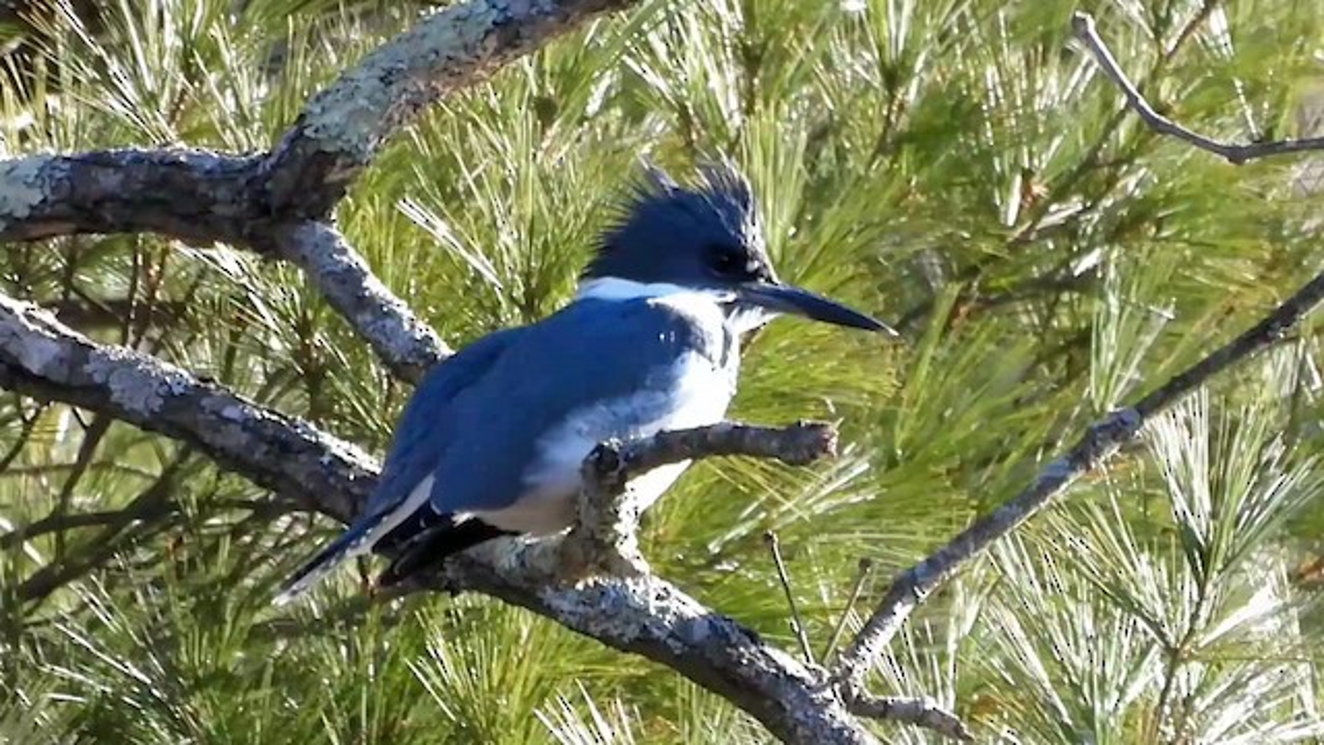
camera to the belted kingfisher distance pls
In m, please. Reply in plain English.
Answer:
1.36 m.
